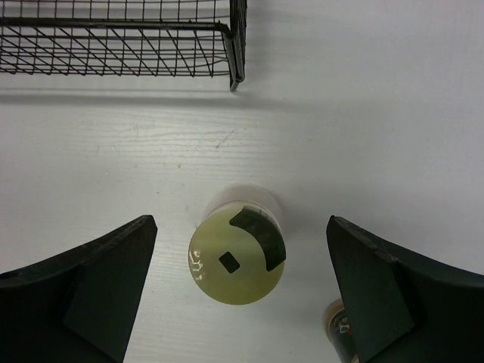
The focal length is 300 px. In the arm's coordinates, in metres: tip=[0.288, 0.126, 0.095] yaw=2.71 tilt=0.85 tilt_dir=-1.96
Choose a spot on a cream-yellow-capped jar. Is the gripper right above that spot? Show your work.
Cream-yellow-capped jar: at (238, 261)
Going straight down, the gripper lands at: (239, 221)
Offset right in the image ≈ 0.000 m
Offset up in the image ≈ -0.017 m
Image right, in the arm's axes = (cos(yaw), sin(yaw)) = (cos(2.71), sin(2.71)) = (-0.908, 0.418)
Image up, in the arm's axes = (-sin(yaw), cos(yaw)) = (-0.418, -0.908)
Move = offset right × image right + offset up × image up = 0.000 × (-0.908, 0.418) + (-0.017) × (-0.418, -0.908) = (0.007, 0.015) m
Goal = tip + move = (0.288, 0.126) + (0.007, 0.015) = (0.295, 0.141) m
Distance to move = √(0.007² + 0.015²) = 0.017 m
Lined up (within 0.02 m)? 0.017 < 0.02, so yes
